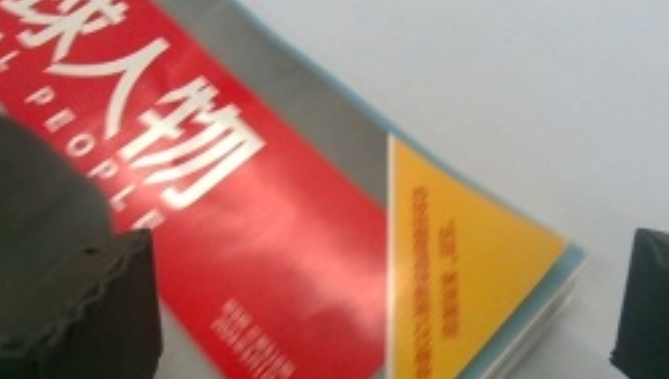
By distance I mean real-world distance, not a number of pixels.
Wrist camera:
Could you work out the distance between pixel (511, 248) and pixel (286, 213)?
5.1 cm.
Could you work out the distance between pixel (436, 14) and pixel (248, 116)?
6.0 cm.
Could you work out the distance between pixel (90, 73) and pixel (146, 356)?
9.8 cm.
